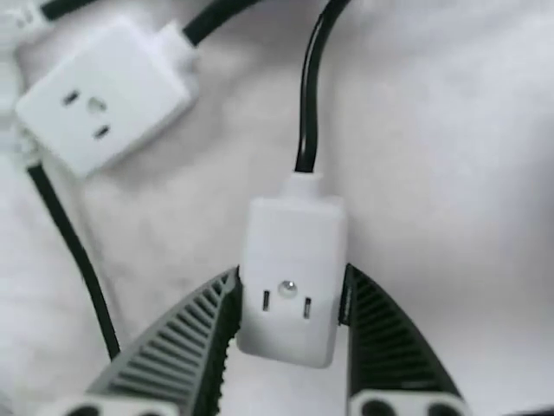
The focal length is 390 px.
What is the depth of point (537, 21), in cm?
11.6
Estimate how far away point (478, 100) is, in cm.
12.7
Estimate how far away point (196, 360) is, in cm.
8.9
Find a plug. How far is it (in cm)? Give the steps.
Location: (293, 264)
Edges: (279, 359), (305, 173)
Apparent size = √((305 − 279)² + (359 − 173)²) = 188 px
Real size ≈ 5.5 cm
Depth = focal length × real size / apparent size = 390 × 5.5 / 188 = 11.4 cm
